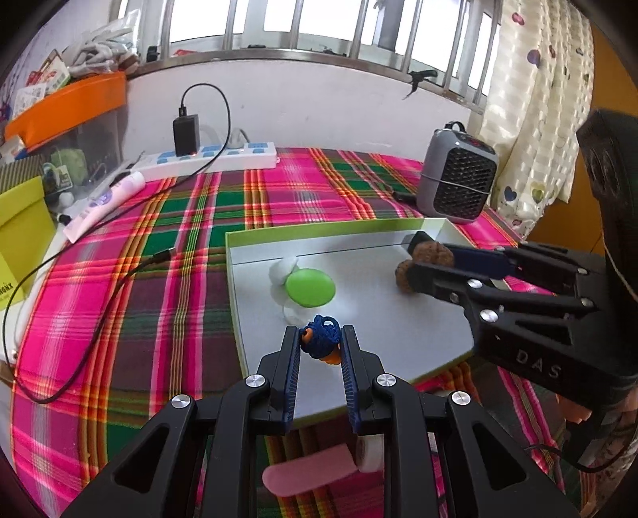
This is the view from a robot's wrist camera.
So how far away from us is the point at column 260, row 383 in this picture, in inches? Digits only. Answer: 2.9
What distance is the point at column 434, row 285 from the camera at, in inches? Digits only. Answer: 4.8
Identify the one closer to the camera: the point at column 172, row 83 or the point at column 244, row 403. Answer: point at column 244, row 403
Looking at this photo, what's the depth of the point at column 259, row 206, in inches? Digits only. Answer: 11.0
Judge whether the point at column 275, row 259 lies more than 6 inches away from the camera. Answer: Yep
